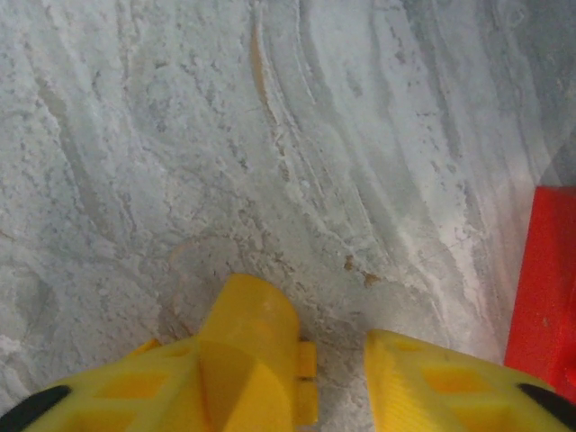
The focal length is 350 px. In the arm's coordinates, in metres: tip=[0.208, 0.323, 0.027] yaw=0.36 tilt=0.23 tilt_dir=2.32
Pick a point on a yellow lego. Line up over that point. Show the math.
Yellow lego: pixel (256, 346)
Where the gripper would land: (293, 349)
Offset right in the image ≈ -0.006 m
Offset up in the image ≈ 0.012 m
Image right, in the arm's axes = (cos(yaw), sin(yaw)) = (cos(0.36), sin(0.36)) = (0.936, 0.352)
Image up, in the arm's axes = (-sin(yaw), cos(yaw)) = (-0.352, 0.936)
Move = offset right × image right + offset up × image up = -0.006 × (0.936, 0.352) + 0.012 × (-0.352, 0.936) = (-0.010, 0.009) m
New position = tip + move = (0.208, 0.323) + (-0.010, 0.009) = (0.198, 0.332) m
Distance to move = √((-0.010)² + 0.009²) = 0.013 m
Already lined up (within 0.02 m)? 0.013 < 0.02, so yes
